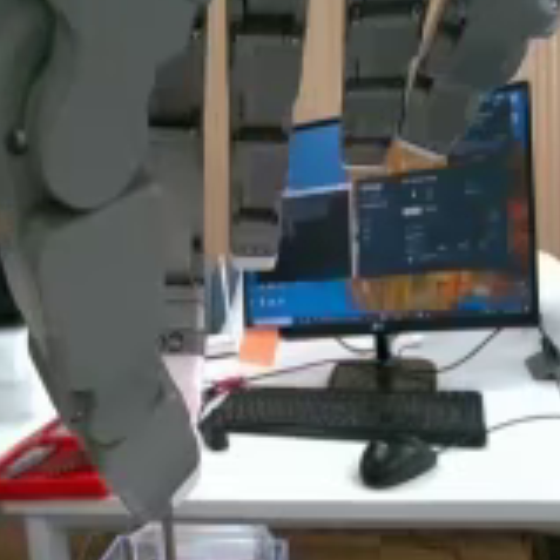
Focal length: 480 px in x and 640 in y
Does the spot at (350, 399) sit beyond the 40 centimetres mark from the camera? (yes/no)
Yes

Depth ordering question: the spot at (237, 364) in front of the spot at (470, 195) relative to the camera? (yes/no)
No

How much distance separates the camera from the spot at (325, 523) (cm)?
Maybe 60 centimetres.

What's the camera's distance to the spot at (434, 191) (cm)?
It's roughly 91 centimetres from the lens.

